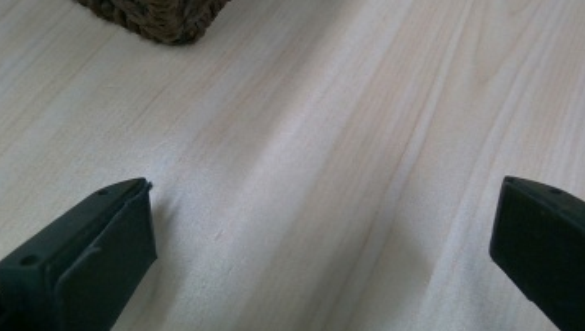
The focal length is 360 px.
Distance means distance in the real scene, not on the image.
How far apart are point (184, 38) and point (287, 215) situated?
70mm

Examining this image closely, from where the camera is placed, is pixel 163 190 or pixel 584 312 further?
pixel 163 190

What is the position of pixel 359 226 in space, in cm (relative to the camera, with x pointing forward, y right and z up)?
(11.2, 2.1, -1.9)

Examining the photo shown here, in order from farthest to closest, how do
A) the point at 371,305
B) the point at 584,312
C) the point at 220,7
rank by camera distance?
the point at 220,7 > the point at 371,305 > the point at 584,312

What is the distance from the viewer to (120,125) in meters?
0.11

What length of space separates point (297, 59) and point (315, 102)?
0.70 inches

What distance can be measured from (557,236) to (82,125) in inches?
4.99

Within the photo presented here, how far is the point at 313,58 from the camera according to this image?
12.8 centimetres

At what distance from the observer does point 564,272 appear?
70 millimetres

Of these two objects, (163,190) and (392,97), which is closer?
(163,190)

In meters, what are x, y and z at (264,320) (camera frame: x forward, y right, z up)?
(0.099, -0.008, -0.043)

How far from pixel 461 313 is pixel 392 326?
23 mm

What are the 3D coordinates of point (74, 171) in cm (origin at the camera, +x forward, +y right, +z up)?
(10.5, -6.5, -0.2)

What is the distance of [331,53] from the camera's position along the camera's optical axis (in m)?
0.13

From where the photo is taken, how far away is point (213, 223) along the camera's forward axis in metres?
0.10

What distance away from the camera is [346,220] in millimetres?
112

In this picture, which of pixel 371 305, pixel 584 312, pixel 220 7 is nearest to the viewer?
pixel 584 312

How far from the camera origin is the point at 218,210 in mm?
107

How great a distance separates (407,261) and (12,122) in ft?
0.42

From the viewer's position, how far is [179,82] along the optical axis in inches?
4.66

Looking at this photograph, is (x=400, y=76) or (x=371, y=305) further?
(x=400, y=76)

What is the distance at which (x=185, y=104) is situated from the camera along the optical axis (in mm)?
116

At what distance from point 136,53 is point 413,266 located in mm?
114
